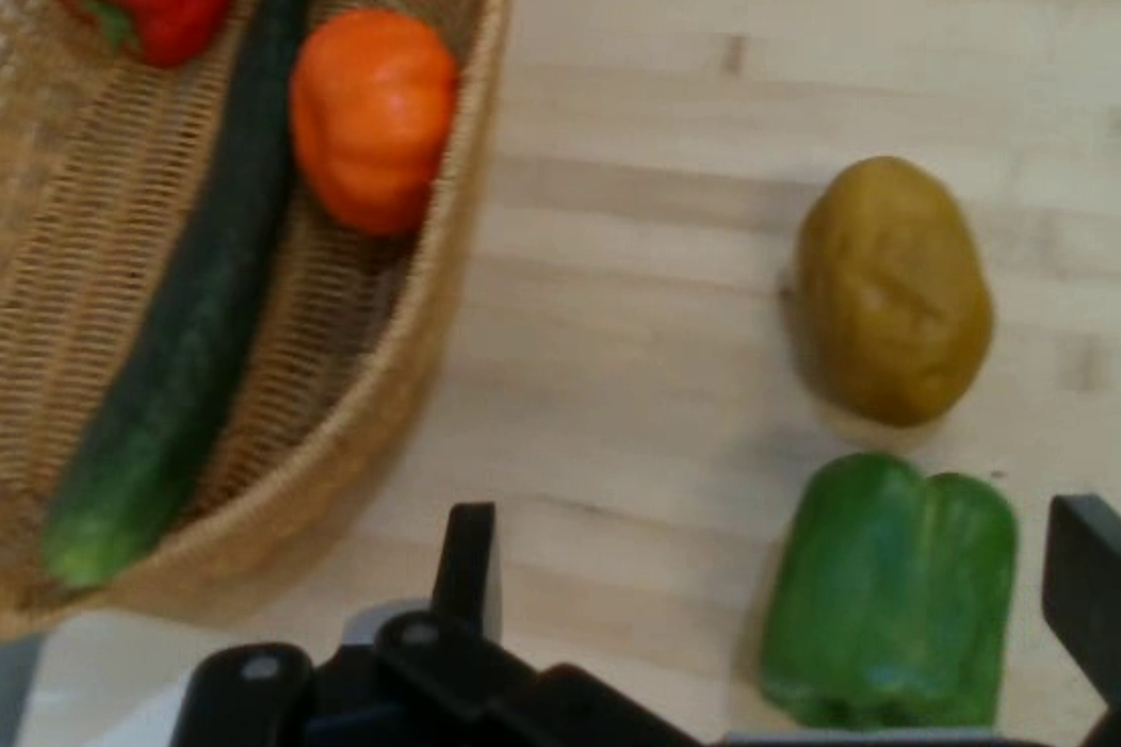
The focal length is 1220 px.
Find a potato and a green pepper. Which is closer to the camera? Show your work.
Potato: at (892, 291), depth ≈ 39.0 cm
Green pepper: at (892, 595), depth ≈ 34.8 cm
Compare the depths: 34.8 < 39.0
Closer to the camera: green pepper
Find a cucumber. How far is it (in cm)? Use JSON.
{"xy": [193, 327], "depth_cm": 40.9}
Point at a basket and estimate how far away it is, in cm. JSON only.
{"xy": [437, 305], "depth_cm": 42.7}
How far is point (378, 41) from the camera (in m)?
0.45
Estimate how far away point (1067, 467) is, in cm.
40.8
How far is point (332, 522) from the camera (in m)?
0.46
